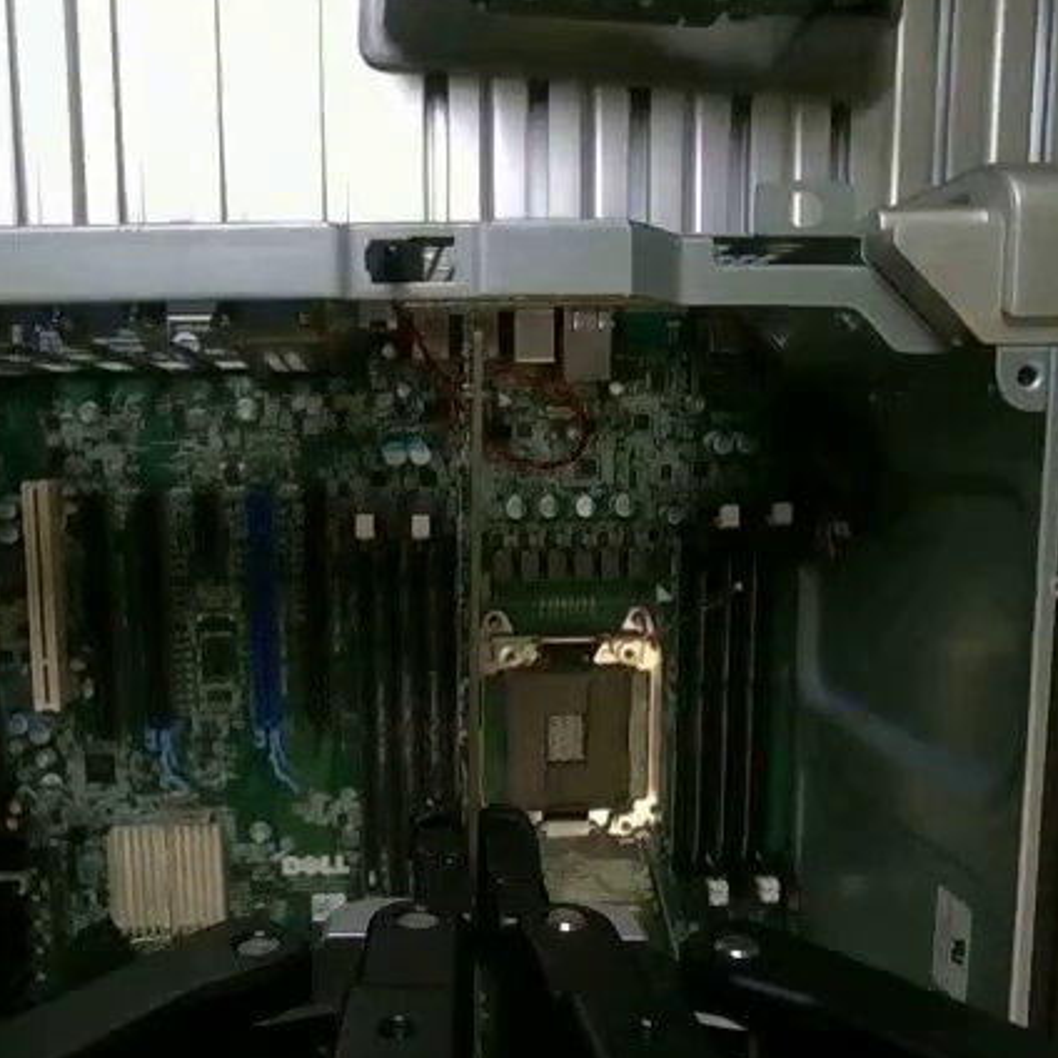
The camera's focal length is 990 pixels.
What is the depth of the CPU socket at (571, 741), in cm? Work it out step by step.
True size: about 7.5 cm
Opposite edges: (571, 635), (571, 822)
Apparent size = 822 - 635 = 187 px
Depth = focal length * true size / apparent size = 990 * 7.5 / 187 = 39.7 cm
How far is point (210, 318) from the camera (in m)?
0.242
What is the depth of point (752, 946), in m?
0.103
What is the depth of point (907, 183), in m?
0.386
